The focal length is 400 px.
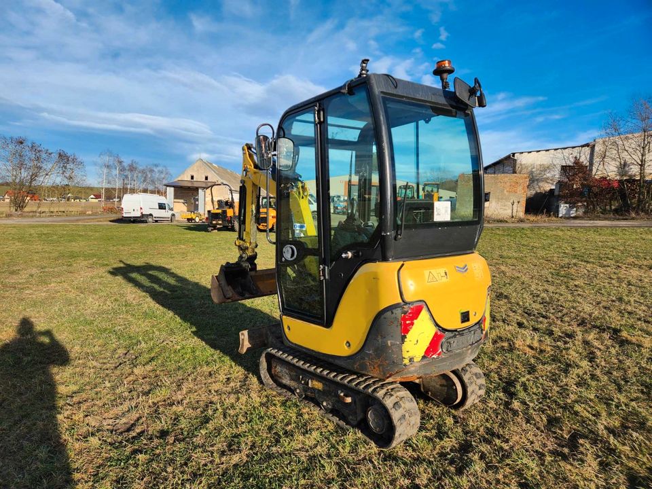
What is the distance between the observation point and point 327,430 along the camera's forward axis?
339 centimetres

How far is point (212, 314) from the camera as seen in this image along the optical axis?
6828 mm

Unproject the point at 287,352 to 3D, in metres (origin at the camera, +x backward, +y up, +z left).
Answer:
(-3.88, -1.05, 0.38)

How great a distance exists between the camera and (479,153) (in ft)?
11.5

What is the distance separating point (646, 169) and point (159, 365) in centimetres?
3380

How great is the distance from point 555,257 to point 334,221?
10.6 meters

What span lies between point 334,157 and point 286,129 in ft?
2.53

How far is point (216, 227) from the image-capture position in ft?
85.5

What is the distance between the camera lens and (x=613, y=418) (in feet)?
11.5

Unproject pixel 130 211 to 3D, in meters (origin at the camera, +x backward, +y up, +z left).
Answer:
(-33.09, 2.76, 16.40)

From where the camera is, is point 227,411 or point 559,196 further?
point 559,196

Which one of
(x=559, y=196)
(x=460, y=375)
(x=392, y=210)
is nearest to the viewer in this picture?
(x=392, y=210)

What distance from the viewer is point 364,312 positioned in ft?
9.73

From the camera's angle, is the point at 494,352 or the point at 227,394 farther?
the point at 494,352

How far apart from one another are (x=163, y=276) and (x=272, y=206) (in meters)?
5.83

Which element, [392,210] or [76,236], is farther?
[76,236]

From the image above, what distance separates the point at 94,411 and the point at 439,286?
3339 mm

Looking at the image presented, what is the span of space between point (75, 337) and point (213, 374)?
2540 millimetres

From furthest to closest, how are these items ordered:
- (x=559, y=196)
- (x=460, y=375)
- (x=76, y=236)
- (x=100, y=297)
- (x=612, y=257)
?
(x=559, y=196), (x=76, y=236), (x=612, y=257), (x=100, y=297), (x=460, y=375)

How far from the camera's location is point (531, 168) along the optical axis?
31.7 m

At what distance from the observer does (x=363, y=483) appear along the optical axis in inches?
110

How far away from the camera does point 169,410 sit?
3.72 metres

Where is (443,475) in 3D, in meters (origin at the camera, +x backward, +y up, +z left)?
(-2.86, -1.67, -0.85)
